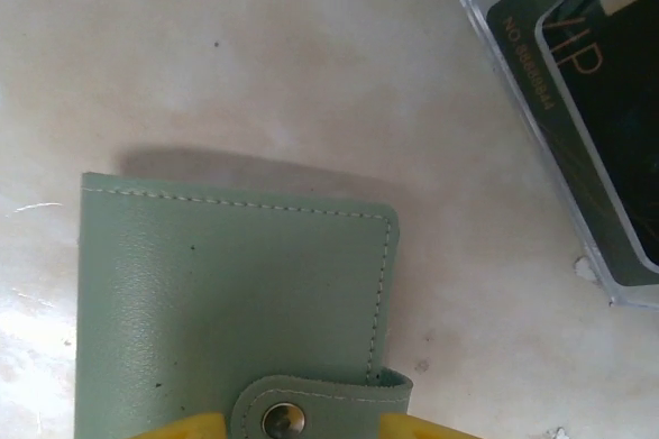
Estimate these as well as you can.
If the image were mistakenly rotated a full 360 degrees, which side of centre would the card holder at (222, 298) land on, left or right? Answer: left
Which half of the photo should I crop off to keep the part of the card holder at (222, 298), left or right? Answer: right
